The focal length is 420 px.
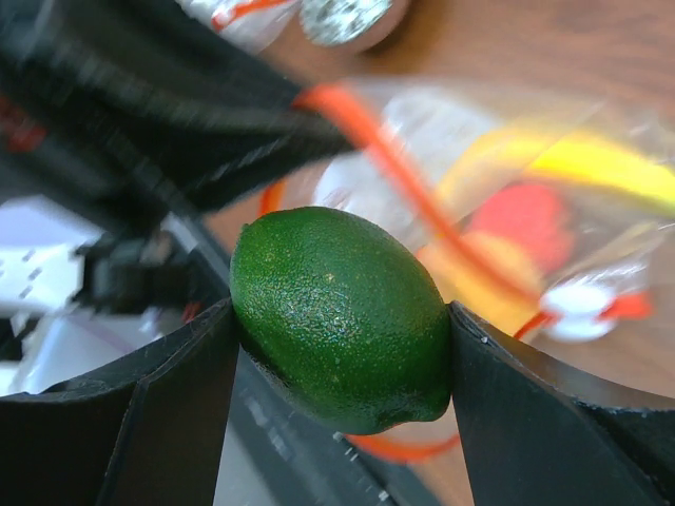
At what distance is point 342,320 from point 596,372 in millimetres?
246

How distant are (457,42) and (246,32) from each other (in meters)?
0.25

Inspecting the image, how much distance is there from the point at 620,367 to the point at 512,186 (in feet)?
0.49

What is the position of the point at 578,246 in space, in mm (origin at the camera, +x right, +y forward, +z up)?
(167, 296, 10)

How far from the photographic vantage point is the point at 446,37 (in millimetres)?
376

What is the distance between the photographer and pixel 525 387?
0.08m

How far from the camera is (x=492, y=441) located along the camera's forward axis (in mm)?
99

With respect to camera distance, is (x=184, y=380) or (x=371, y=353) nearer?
(x=184, y=380)

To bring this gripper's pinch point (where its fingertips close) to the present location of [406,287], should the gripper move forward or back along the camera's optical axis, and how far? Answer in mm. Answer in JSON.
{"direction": "back", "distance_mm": 27}

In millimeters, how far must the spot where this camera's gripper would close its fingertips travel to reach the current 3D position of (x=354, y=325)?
34

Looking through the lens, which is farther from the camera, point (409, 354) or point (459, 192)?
point (459, 192)

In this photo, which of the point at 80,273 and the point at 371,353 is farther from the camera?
the point at 80,273

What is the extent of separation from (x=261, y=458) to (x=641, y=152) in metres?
0.44

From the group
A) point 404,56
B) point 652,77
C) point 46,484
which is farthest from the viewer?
point 404,56

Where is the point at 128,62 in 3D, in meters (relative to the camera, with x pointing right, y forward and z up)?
(-0.052, 0.097, 0.047)

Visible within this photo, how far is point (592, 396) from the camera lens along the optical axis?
0.210ft

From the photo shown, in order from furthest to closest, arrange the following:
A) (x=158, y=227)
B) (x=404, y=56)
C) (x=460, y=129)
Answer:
(x=404, y=56) > (x=460, y=129) > (x=158, y=227)

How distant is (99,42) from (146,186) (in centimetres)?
5.1

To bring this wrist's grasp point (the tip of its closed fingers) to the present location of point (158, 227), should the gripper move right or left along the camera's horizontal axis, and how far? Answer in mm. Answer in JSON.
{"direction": "left", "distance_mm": 69}

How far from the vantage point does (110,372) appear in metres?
0.08

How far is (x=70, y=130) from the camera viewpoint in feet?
0.32

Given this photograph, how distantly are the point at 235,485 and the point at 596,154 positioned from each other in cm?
47.5

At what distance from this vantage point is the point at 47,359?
78.2 cm

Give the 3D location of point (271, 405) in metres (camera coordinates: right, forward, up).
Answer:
(-0.079, 0.441, -0.155)

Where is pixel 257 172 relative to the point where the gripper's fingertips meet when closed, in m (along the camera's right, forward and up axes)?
(-0.033, 0.015, 0.052)

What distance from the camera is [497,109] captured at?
13.46 inches

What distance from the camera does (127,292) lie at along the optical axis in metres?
0.44
